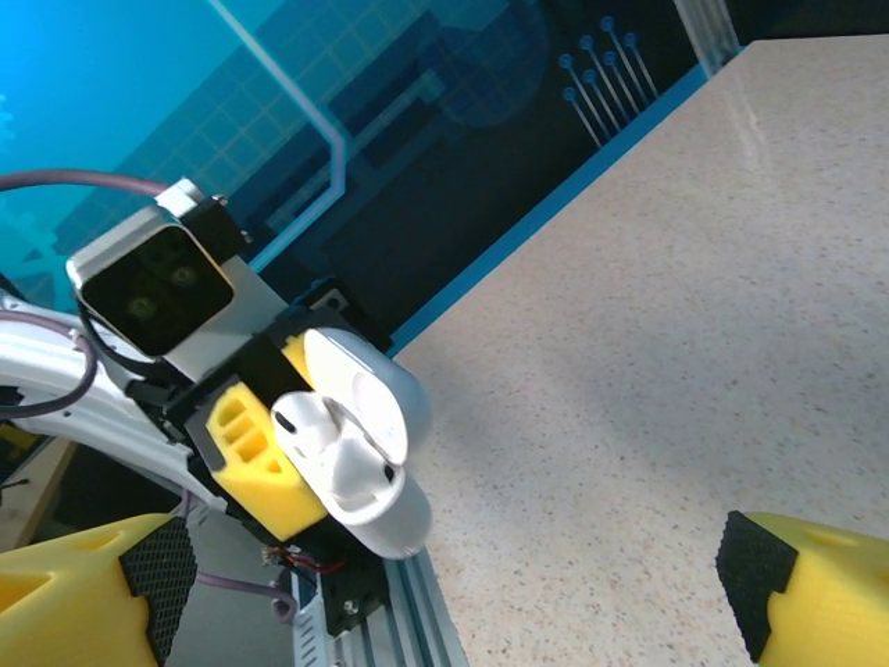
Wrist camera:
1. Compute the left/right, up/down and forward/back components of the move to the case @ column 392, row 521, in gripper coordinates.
15 mm to the left, then 29 mm down, then 34 mm forward
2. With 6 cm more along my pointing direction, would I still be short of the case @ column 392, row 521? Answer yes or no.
No
